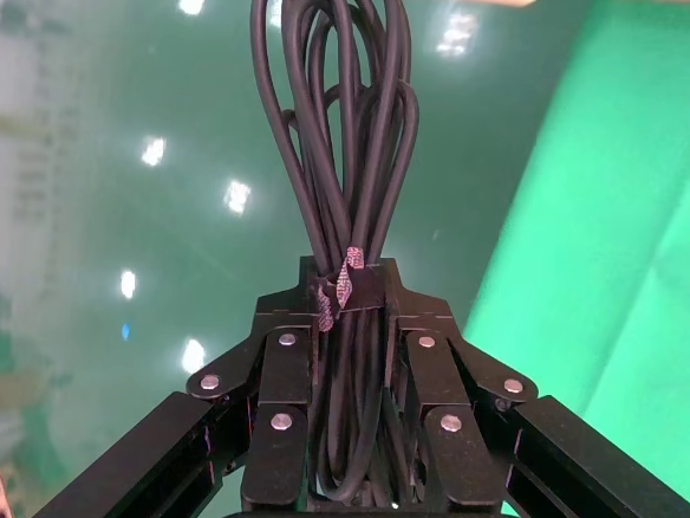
### Tell me the distance from the viewpoint to the point at (472, 458).
A: 3 centimetres
B: 5 centimetres
C: 9 centimetres
C

### how far apart the point at (518, 431) and the point at (214, 473)
A: 14 centimetres
B: 6 centimetres
B

### Tell me how far into the scene the point at (518, 431) sits, measured from the camera.
A: 3 centimetres
B: 19 centimetres
C: 10 centimetres
D: 6 centimetres
C

### Camera distance of the point at (267, 341)?
A: 12 centimetres
B: 6 centimetres
C: 27 centimetres
A

### Work out how far the point at (612, 515) is from the camera's viewpoint.
A: 18 centimetres
B: 9 centimetres
C: 37 centimetres
D: 78 centimetres
B

